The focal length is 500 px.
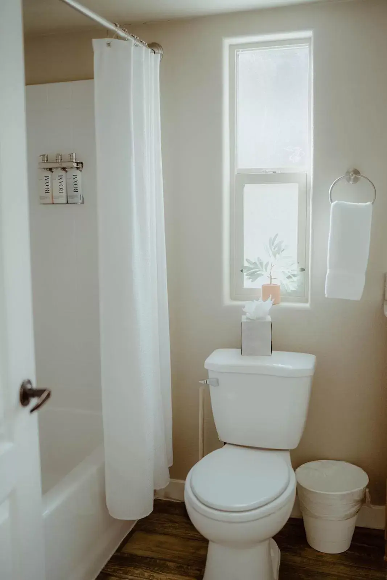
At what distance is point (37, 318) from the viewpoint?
256 cm

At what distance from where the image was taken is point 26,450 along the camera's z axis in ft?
4.20

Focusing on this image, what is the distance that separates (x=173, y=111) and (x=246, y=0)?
1.77 feet

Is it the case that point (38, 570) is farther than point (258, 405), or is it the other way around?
point (258, 405)

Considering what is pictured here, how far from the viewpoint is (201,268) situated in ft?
7.64

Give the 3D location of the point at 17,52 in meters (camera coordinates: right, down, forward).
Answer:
(-0.42, -0.57, 1.19)

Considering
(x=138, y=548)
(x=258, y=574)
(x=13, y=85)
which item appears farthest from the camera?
(x=138, y=548)

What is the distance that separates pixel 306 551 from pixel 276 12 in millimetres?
2273

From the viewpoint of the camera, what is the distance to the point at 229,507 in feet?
5.21

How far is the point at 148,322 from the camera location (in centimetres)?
197

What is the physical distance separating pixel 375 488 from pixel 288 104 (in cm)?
178

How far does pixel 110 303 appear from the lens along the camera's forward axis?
1839mm

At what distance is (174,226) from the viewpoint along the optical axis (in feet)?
7.67

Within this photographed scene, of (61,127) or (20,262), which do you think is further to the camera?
(61,127)

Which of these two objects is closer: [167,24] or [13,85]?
[13,85]

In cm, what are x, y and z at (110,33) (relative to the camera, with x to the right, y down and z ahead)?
(-38, -116, 225)

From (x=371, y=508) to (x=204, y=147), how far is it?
179 centimetres

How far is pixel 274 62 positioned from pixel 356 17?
1.29 ft

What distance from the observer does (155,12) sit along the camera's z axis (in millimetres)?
2107

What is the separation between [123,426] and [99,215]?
80 cm

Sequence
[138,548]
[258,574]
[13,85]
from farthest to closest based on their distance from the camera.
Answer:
[138,548] → [258,574] → [13,85]

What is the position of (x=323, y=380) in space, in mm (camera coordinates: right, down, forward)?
(586, 407, 2234)

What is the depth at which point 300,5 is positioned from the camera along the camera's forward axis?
207cm
